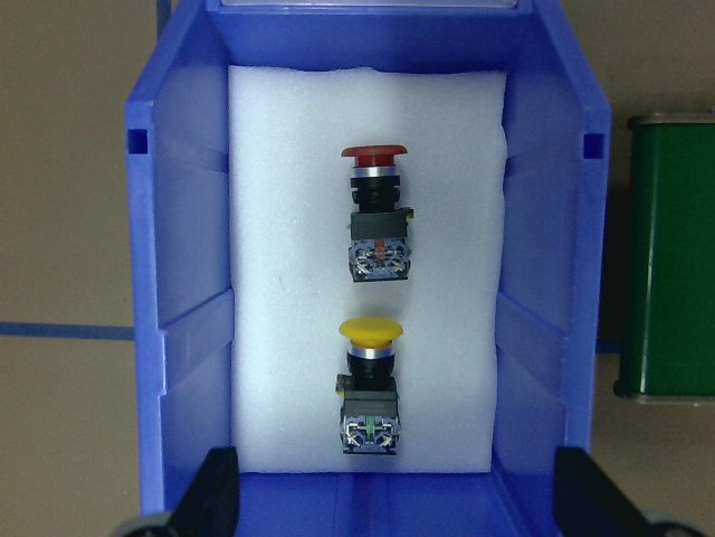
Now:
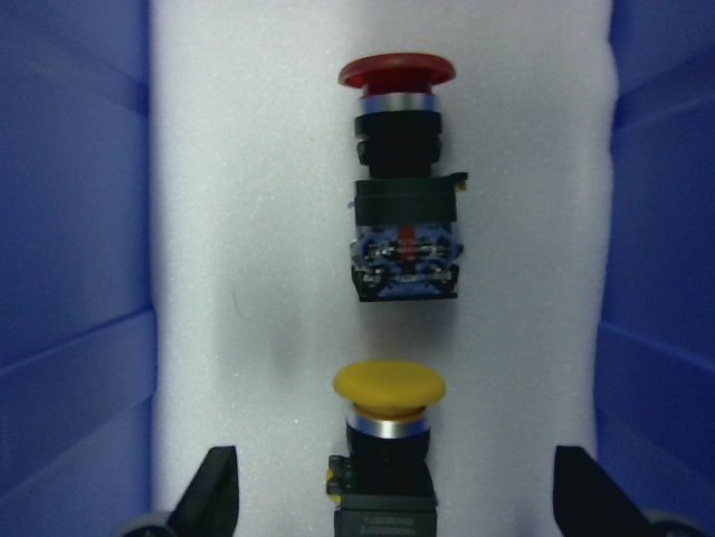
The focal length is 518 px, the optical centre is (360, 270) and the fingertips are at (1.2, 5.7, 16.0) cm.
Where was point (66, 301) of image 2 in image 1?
[194, 287]
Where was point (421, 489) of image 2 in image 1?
[389, 387]
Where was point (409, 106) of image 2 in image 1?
[380, 174]
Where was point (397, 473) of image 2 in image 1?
[375, 379]
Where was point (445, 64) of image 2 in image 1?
[401, 148]
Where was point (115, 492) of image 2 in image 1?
[215, 395]
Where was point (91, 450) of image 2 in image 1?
[205, 370]
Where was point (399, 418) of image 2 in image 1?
[377, 347]
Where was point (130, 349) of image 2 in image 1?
[221, 313]
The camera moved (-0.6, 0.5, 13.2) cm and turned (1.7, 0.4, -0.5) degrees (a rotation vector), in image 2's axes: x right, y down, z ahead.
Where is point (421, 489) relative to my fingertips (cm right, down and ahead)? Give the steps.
In image 1: (389, 387)
Lens distortion: small
Without the rotation = (389, 387) rotated by (-1.7, -0.4, 0.5) degrees = (384, 403)
Parallax in y = 403 - 489 = -86 px
Pixels from centre = 403 - 270 = 133 px
Depth = (focal length · move down - pixels from centre · move ahead) / parallax = (518 · 0.5 - 133 · 13.2) / (-86) = (259 - 1755.6) / (-86) = -1496.6 / (-86) = 17.4 cm
Right of the camera = (x - centre x) · depth / focal length = (421 - 360) · 17.4 / 518 = 2.0 cm
Down from the camera = (y - centre y) · depth / focal length = (489 - 270) · 17.4 / 518 = 7.4 cm
Offset = (right, down, depth) - fingertips = (2.0, 7.4, 17.4) - (1.2, 5.7, 16.0) = (0.8, 1.7, 1.4) cm
If I closed now, would that point be between the fingertips? maybe
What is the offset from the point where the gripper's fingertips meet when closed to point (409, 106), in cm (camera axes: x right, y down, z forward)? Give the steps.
In image 1: (380, 174)
Lens distortion: small
Without the rotation = (380, 174) rotated by (-1.7, -0.4, 0.5) degrees = (377, 190)
Parallax in y = 190 - 106 = 84 px
Pixels from centre = 190 - 270 = -80 px
Depth = (focal length · move down - pixels from centre · move ahead) / parallax = (518 · 0.5 - (-80) · 13.2) / 84 = (259 - (-1056)) / 84 = 1315 / 84 = 15.7 cm
Right of the camera = (x - centre x) · depth / focal length = (409 - 360) · 15.7 / 518 = 1.5 cm
Down from the camera = (y - centre y) · depth / focal length = (106 - 270) · 15.7 / 518 = -5.0 cm
Offset = (right, down, depth) - fingertips = (1.5, -5.0, 15.7) - (1.2, 5.7, 16.0) = (0.3, -10.7, -0.3) cm
If I closed now, would that point be between the fingertips? no
